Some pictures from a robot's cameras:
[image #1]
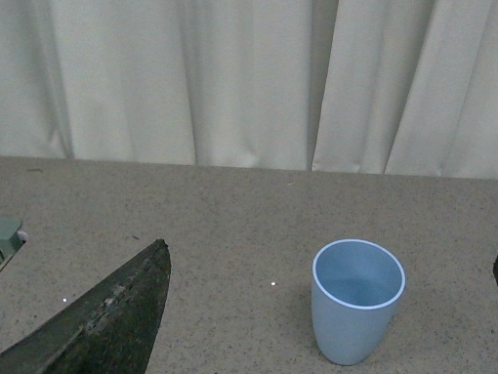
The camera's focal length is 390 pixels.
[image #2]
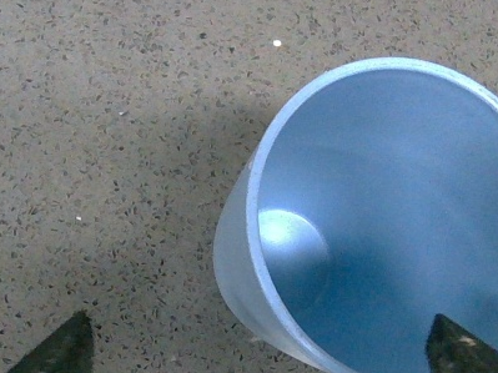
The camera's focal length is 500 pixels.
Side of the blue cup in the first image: right.
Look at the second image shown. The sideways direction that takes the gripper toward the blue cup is right.
